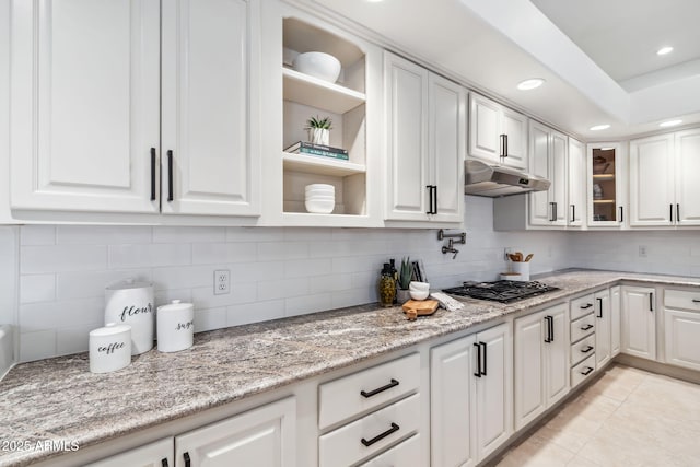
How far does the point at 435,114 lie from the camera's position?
1.98 metres

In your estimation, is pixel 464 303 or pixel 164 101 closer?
pixel 164 101

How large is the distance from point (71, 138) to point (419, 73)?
1.65 m

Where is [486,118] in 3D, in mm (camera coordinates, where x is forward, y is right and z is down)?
(2330, 956, -806)

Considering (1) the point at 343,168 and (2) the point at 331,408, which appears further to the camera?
(1) the point at 343,168

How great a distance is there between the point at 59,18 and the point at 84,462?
1201 mm

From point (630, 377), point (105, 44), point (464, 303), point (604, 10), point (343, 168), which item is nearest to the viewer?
point (105, 44)

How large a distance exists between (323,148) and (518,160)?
1781 mm

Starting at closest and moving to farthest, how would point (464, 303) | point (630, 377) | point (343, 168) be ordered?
point (343, 168)
point (464, 303)
point (630, 377)

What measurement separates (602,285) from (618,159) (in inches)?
59.0

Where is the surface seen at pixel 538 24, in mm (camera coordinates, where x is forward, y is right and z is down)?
(1938, 1102, -1220)

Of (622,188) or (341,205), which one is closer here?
(341,205)

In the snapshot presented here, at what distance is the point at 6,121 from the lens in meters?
0.92

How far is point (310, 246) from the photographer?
183 cm

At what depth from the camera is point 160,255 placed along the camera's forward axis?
1.39m

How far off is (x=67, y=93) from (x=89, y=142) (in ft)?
0.48

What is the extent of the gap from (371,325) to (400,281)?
1.75 feet

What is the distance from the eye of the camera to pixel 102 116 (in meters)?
1.03

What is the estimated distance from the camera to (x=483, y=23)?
161 cm

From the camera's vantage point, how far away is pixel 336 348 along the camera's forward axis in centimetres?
128

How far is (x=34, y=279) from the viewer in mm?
1159

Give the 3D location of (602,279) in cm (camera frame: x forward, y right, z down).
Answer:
(312, 237, 43)

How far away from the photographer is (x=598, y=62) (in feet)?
10.7
